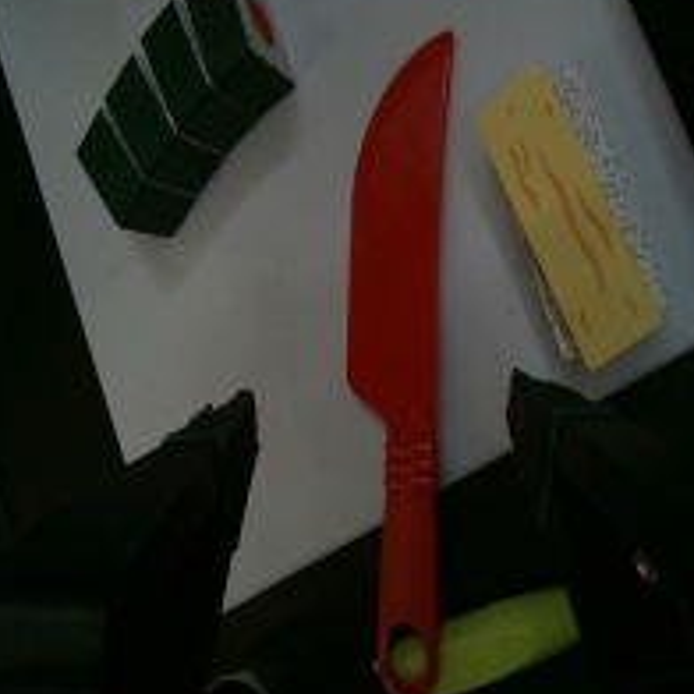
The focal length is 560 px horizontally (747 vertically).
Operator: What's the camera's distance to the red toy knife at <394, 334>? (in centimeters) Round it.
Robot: ~22 cm
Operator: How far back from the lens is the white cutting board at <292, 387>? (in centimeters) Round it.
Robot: ~24 cm
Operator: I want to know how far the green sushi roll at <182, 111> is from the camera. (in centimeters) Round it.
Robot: ~22 cm
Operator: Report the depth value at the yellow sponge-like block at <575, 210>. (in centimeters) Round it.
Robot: ~17 cm
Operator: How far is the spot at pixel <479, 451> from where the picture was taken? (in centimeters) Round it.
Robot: ~21 cm
